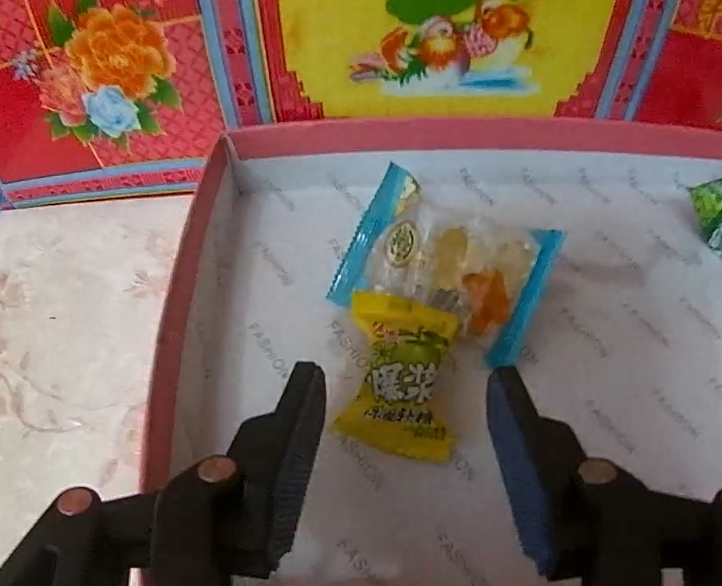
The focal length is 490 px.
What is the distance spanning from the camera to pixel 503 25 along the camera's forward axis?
0.141m

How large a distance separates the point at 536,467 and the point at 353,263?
9.6cm

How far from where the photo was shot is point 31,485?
0.131 m

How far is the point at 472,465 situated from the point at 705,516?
0.077 metres

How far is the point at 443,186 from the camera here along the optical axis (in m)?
0.192

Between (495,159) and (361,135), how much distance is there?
2.20 inches

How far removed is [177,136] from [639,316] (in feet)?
0.625

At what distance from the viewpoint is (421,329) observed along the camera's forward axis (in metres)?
0.140

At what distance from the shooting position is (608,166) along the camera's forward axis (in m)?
0.188

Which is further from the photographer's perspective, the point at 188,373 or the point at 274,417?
the point at 188,373

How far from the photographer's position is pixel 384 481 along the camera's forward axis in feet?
0.439

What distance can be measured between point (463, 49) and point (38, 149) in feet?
0.600

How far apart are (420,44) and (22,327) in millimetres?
187

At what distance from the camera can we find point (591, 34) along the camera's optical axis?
0.141m

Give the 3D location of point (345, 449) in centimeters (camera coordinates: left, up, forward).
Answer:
(0.5, -4.6, 13.9)

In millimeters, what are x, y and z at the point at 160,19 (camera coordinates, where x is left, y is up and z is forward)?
(69, 89, 135)

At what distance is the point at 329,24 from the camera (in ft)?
0.466

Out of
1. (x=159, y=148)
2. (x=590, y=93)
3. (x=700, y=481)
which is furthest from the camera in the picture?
(x=159, y=148)

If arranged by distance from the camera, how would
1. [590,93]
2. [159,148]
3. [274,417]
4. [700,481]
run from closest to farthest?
1. [274,417]
2. [700,481]
3. [590,93]
4. [159,148]

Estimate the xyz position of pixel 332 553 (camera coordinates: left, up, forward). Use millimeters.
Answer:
(9, -73, 123)

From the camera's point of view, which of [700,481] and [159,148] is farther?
[159,148]

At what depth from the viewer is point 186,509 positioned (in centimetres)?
7.0

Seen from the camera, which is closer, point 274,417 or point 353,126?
point 274,417
